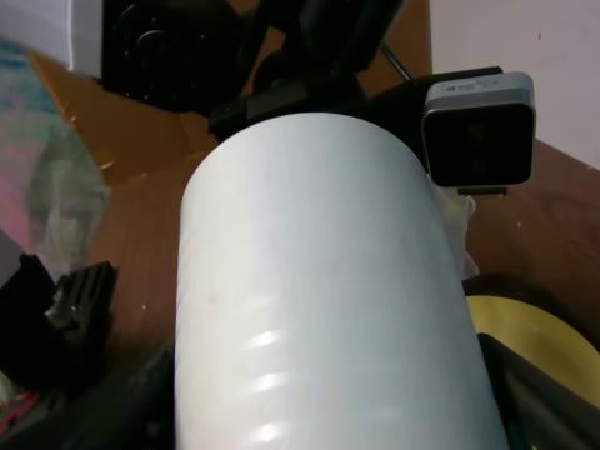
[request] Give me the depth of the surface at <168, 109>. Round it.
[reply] 22 cm
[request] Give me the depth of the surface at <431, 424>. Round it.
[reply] 6 cm
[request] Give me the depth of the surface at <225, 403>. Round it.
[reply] 7 cm
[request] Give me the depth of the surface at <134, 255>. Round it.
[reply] 67 cm
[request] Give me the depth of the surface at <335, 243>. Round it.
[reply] 8 cm
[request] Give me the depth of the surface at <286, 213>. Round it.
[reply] 8 cm
